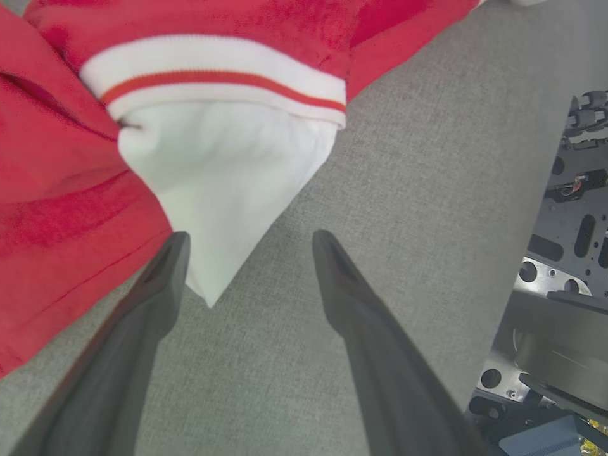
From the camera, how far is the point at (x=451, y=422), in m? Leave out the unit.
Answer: 0.05
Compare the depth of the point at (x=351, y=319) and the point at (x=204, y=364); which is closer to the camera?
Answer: point at (x=351, y=319)
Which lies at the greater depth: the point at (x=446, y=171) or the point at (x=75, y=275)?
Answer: point at (x=446, y=171)
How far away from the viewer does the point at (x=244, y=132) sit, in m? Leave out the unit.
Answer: 0.10
